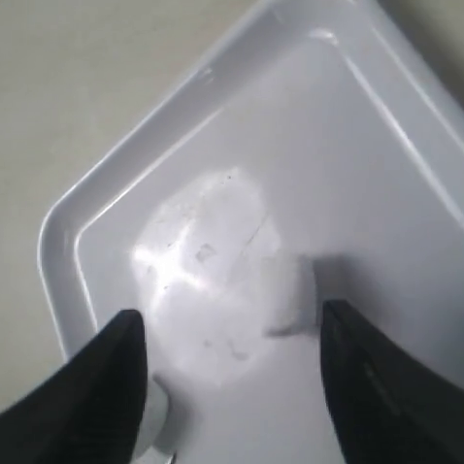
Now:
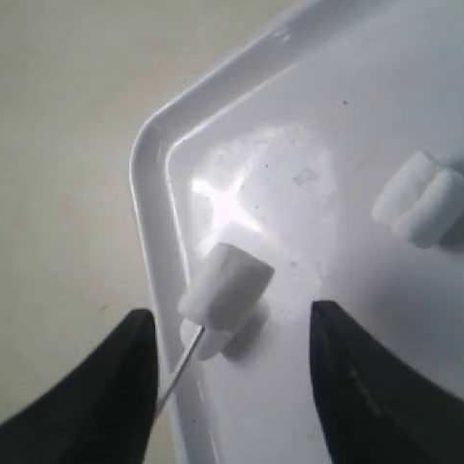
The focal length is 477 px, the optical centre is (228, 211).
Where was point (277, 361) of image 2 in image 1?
[203, 450]
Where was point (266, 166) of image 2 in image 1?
[169, 245]
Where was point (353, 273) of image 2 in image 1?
[262, 347]
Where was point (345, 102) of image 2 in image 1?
[232, 176]
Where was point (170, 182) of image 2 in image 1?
[81, 269]
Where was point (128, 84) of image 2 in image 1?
[32, 173]
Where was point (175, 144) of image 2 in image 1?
[81, 230]
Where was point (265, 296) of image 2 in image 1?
[184, 381]
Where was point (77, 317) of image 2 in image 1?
hidden
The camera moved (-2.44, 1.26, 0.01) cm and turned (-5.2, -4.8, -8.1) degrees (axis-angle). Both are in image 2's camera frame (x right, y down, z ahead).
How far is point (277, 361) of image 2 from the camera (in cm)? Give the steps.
Same point in image 1: (203, 450)
Lens distortion: small
With the camera's turn undone = (203, 450) rotated by (5.2, 4.8, 8.1) degrees = (214, 395)
Shift in x = 214 - 277 = -63 px
Pixels from centre = 214 - 228 = -14 px
Depth = (focal length * move right - pixels from centre * move ahead) / shift = (477 * (-2.44) - (-14) * 0.01) / (-63) = (-1163.88 - (-0.14)) / (-63) = -1163.74 / (-63) = 18.5 cm
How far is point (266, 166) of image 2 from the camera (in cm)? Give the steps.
Same point in image 1: (169, 245)
Lens distortion: small
With the camera's turn undone = (169, 245) rotated by (5.2, 4.8, 8.1) degrees = (208, 196)
Shift in x = 208 - 266 = -58 px
Pixels from centre = 208 - 228 = -20 px
Depth = (focal length * move right - pixels from centre * move ahead) / shift = (477 * (-2.44) - (-20) * 0.01) / (-58) = (-1163.88 - (-0.2)) / (-58) = -1163.68 / (-58) = 20.1 cm
